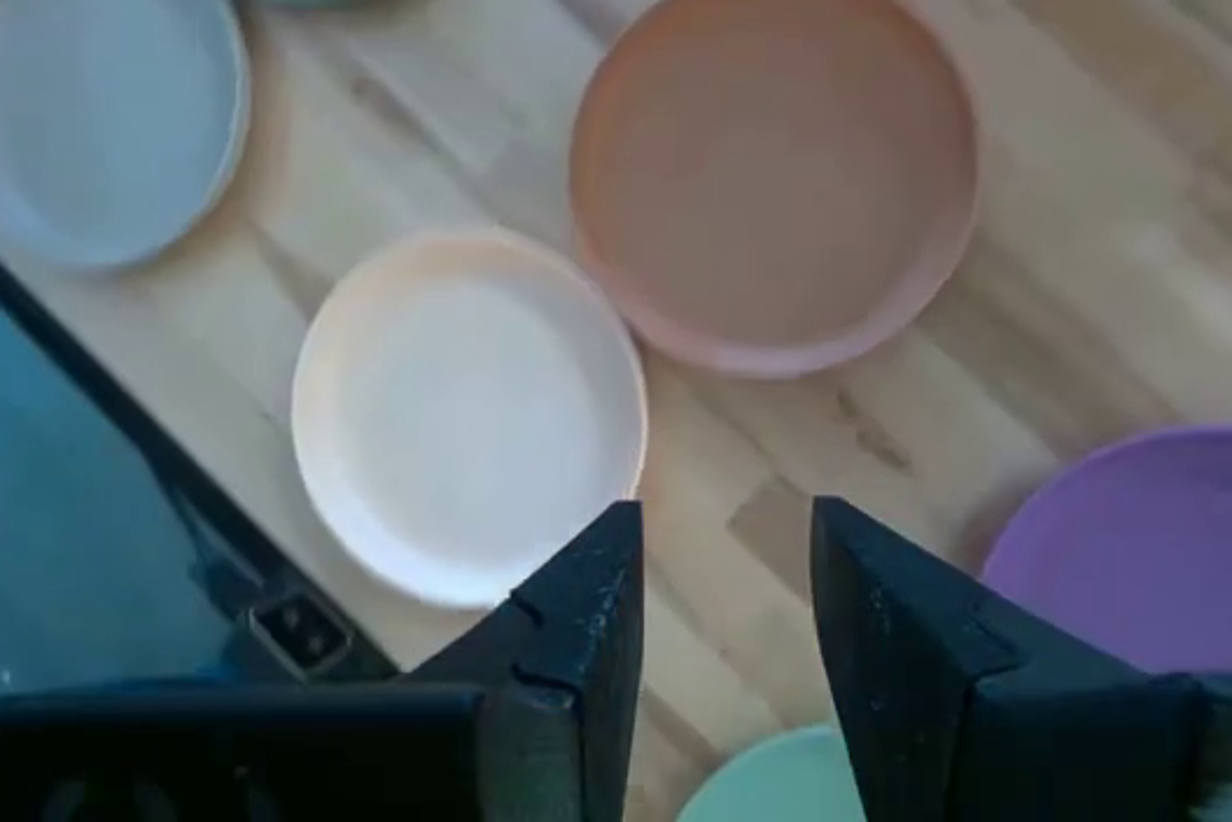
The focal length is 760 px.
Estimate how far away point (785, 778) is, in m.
0.37
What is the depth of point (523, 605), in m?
0.07
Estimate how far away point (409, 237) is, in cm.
39.6
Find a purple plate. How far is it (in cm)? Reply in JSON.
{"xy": [1195, 549], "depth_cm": 33.9}
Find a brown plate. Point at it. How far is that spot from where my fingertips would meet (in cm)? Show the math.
Where the fingertips would meet: at (729, 533), depth ≈ 10.9 cm
Brown plate: at (775, 136), depth ≈ 36.1 cm
Ahead = object depth - fingertip depth = 36.1 - 10.9 = 25.2 cm
Right of the fingertips ≈ 4.7 cm
Down from the fingertips ≈ -14.6 cm
Distance = √(ahead² + right² + down²) = √(25.2² + 4.7² + (-14.6)²) = 29.5 cm
